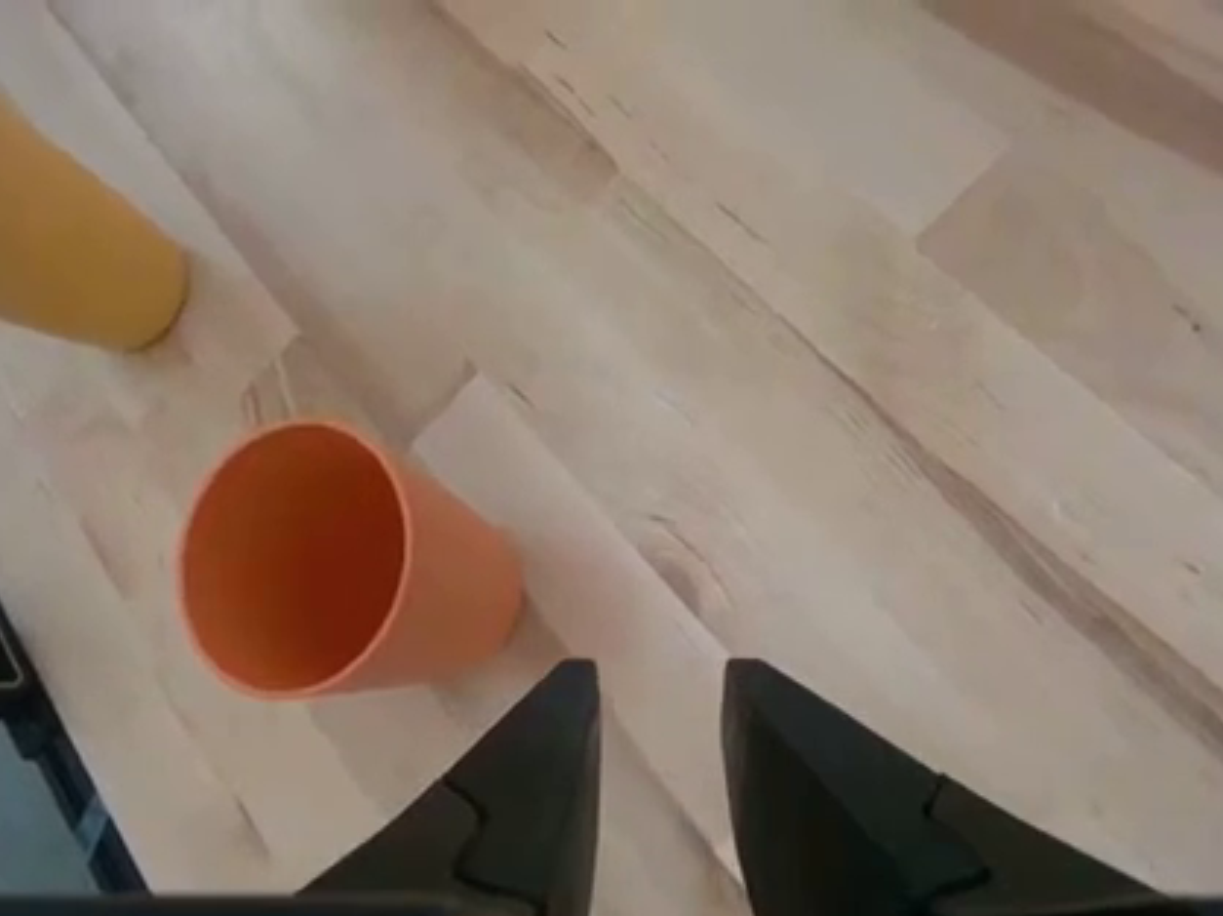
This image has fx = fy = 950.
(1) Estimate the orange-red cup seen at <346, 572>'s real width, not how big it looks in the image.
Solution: 10.4 cm
